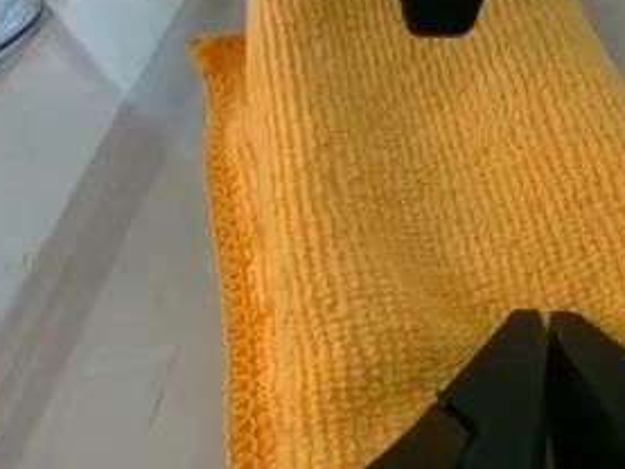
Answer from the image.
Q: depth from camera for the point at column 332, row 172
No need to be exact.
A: 13 cm.
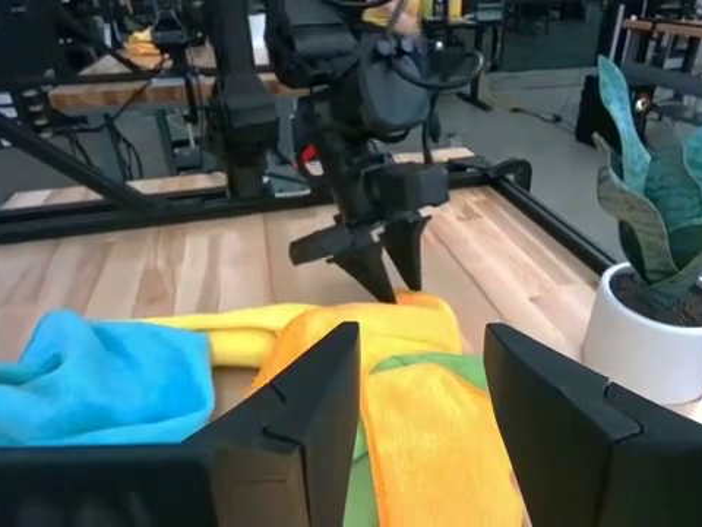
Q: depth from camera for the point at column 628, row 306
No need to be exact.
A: 35 cm.
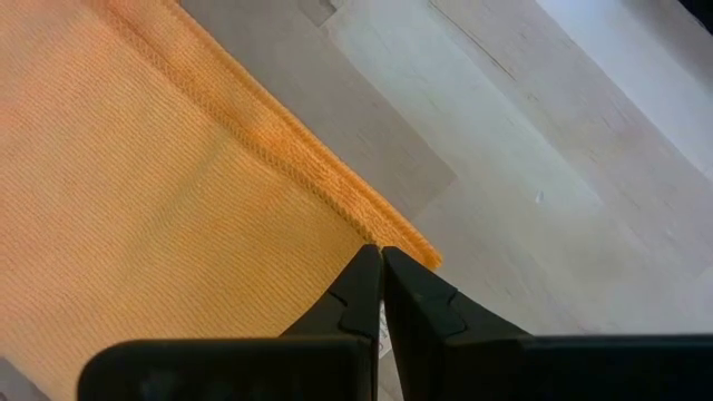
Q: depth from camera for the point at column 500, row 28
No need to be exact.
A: 18 cm.
